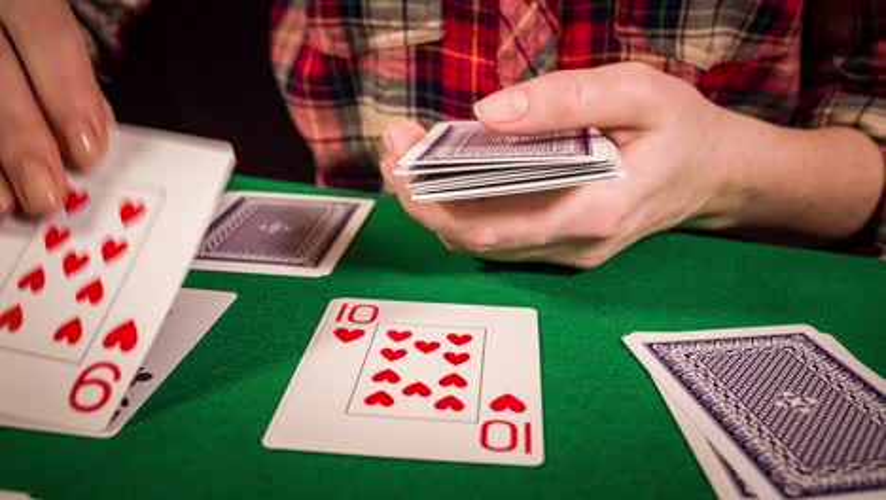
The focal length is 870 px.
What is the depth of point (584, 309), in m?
0.252
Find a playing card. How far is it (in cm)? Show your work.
Pixel: (417, 385)
Edge pixels: (286, 391), (540, 381)
Size in the image = sqrt((540 - 286)^2 + (391 - 381)^2) = 254 px
Real size ≈ 6.3 cm
Depth = focal length * real size / size in the image = 870 * 6.3 / 254 = 21.6 cm
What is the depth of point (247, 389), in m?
0.216
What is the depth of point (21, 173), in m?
0.210
